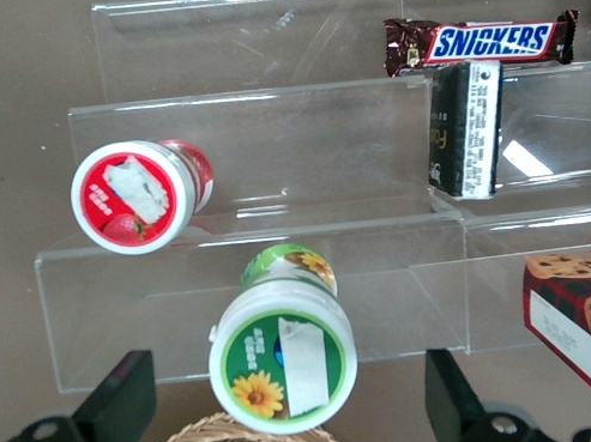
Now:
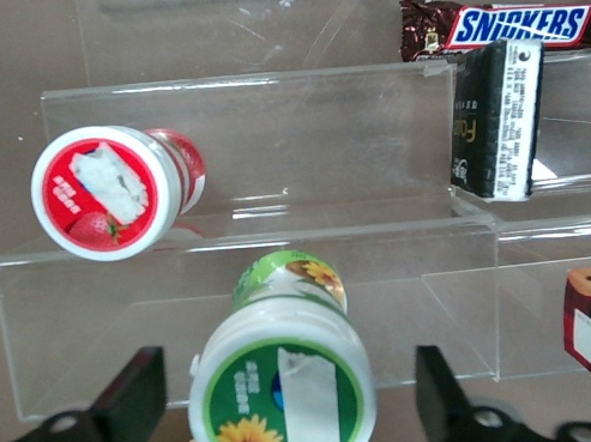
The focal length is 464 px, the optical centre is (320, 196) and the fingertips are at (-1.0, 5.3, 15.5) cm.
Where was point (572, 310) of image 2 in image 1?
[528, 291]
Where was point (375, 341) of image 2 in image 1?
[362, 321]
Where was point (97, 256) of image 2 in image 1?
[126, 251]
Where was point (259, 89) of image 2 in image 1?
[259, 103]
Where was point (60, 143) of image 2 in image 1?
[95, 156]
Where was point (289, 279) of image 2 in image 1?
[287, 267]
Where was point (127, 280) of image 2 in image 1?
[151, 271]
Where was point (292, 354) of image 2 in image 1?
[289, 322]
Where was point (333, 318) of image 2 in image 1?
[323, 295]
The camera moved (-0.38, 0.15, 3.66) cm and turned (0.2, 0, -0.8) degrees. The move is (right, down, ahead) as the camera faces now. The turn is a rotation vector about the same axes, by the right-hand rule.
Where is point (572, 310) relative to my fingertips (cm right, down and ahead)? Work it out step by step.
Same point in image 1: (528, 291)
Lens distortion: small
With the camera's turn undone = (528, 291) rotated by (-0.2, 0, 0.8) degrees = (527, 296)
Disparity in x = 527 - 572 = -45 px
Pixels from centre = 527 - 320 = 207 px
Depth = (focal length × move right - pixels from centre × move ahead) / disparity = (464 × (-0.38) - 207 × 3.66) / (-45) = (-176.32 - 757.62) / (-45) = -933.94 / (-45) = 20.8 cm
Right of the camera = (x - centre x) × depth / focal length = (572 - 320) × 20.8 / 464 = 11.3 cm
Down from the camera = (y - centre y) × depth / focal length = (310 - 196) × 20.8 / 464 = 5.1 cm
Offset = (right, down, depth) - fingertips = (11.3, 5.1, 20.8) - (-1.0, 5.3, 15.5) = (12.3, -0.2, 5.3) cm
Would closing now pinch that exact spot? no
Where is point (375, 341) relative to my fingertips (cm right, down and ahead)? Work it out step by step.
Same point in image 1: (362, 321)
Lens distortion: small
With the camera's turn undone = (362, 321) rotated by (-0.2, 0, 0.8) degrees = (360, 323)
Disparity in y = 323 - 341 = -18 px
Pixels from centre = 323 - 196 = 127 px
Depth = (focal length × move down - pixels from centre × move ahead) / disparity = (464 × 0.15 - 127 × 3.66) / (-18) = (69.6 - 464.82) / (-18) = -395.22 / (-18) = 22.0 cm
Right of the camera = (x - centre x) × depth / focal length = (375 - 320) × 22.0 / 464 = 2.6 cm
Down from the camera = (y - centre y) × depth / focal length = (341 - 196) × 22.0 / 464 = 6.9 cm
Offset = (right, down, depth) - fingertips = (2.6, 6.9, 22.0) - (-1.0, 5.3, 15.5) = (3.6, 1.6, 6.5) cm
Would closing now pinch that exact spot? no
